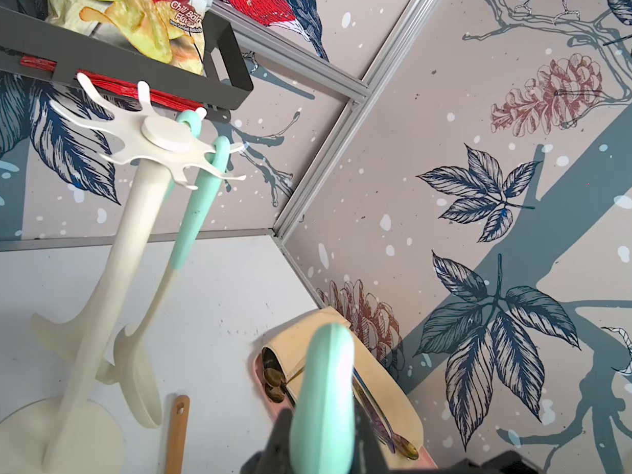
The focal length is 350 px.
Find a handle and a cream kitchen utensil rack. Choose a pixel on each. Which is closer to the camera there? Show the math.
Handle: pixel (322, 392), depth ≈ 6.9 cm
Cream kitchen utensil rack: pixel (164, 135), depth ≈ 18.7 cm
Depths: 6.9 < 18.7
Closer: handle
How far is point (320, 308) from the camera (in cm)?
85.7
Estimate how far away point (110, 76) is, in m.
0.337
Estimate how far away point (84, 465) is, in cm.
38.8
